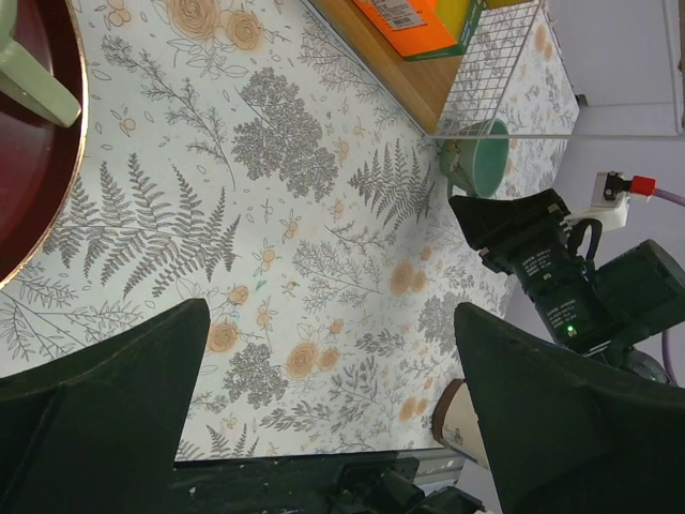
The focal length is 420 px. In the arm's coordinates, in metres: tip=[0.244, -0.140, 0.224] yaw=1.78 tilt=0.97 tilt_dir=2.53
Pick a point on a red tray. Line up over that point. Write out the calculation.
Red tray: at (41, 154)
Going straight down, the gripper lands at: (114, 229)
Error right in the picture ~ -0.036 m
Error up in the picture ~ 0.051 m
Picture right, in the arm's axes = (cos(yaw), sin(yaw)) = (cos(1.78), sin(1.78)) = (-0.208, 0.978)
Picture up, in the arm's axes = (-sin(yaw), cos(yaw)) = (-0.978, -0.208)
Move = error right * picture right + error up * picture up = -0.036 * (-0.208, 0.978) + 0.051 * (-0.978, -0.208) = (-0.042, -0.046) m
Goal = tip + move = (0.244, -0.140) + (-0.042, -0.046) = (0.202, -0.186) m
Length of the move = sqrt((-0.042)**2 + (-0.046)**2) = 0.062 m
Already lined up (within 0.02 m)? 0.062 >= 0.02, so no
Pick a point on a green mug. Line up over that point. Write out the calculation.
Green mug: at (27, 82)
Going straight down, the gripper lands at: (114, 229)
Error right in the picture ~ -0.050 m
Error up in the picture ~ 0.083 m
Picture right, in the arm's axes = (cos(yaw), sin(yaw)) = (cos(1.78), sin(1.78)) = (-0.208, 0.978)
Picture up, in the arm's axes = (-sin(yaw), cos(yaw)) = (-0.978, -0.208)
Move = error right * picture right + error up * picture up = -0.050 * (-0.208, 0.978) + 0.083 * (-0.978, -0.208) = (-0.071, -0.066) m
Goal = tip + move = (0.244, -0.140) + (-0.071, -0.066) = (0.173, -0.206) m
Length of the move = sqrt((-0.071)**2 + (-0.066)**2) = 0.097 m
Already lined up (within 0.02 m)? 0.097 >= 0.02, so no
